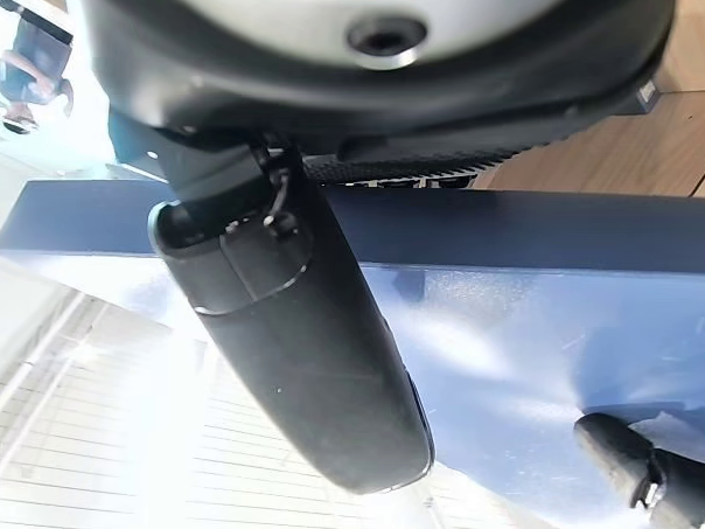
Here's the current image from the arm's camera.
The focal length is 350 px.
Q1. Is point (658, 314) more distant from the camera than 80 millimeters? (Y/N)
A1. Y

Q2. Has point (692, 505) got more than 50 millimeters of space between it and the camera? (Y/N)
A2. Y

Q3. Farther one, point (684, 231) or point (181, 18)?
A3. I'd go with point (684, 231).

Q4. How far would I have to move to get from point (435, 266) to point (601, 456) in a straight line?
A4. Roughly 119 millimeters.

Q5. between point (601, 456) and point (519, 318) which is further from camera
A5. Point (601, 456) is further away.

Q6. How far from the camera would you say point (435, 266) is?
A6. 105 millimeters.

